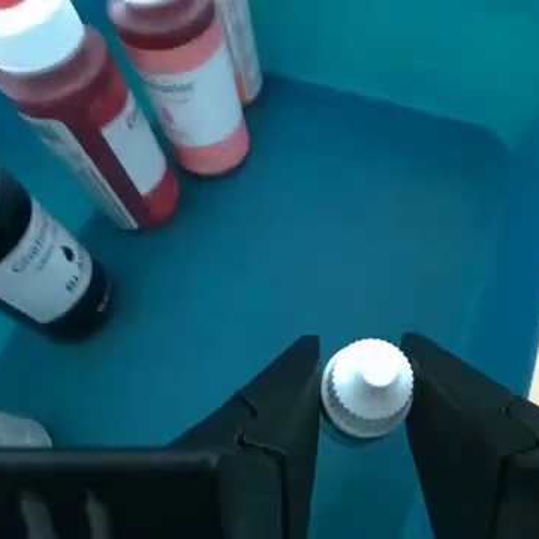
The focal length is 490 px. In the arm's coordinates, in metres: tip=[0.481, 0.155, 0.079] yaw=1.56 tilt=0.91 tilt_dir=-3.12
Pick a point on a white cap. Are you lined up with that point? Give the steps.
White cap: pixel (366, 381)
Spot straight below the gripper: (365, 359)
Offset right in the picture: about -0.002 m
Offset up in the picture: about -0.013 m
Picture right, in the arm's axes = (cos(yaw), sin(yaw)) = (cos(1.56), sin(1.56)) = (0.011, 1.000)
Picture up, in the arm's axes = (-sin(yaw), cos(yaw)) = (-1.000, 0.011)
Move = offset right * picture right + offset up * picture up = -0.002 * (0.011, 1.000) + (-0.013) * (-1.000, 0.011) = (0.013, -0.002) m
Goal = tip + move = (0.481, 0.155) + (0.013, -0.002) = (0.494, 0.153) m
Distance to move = sqrt(0.013^2 + (-0.002)^2) = 0.013 m
Lined up (within 0.02 m)? 0.013 < 0.02, so yes
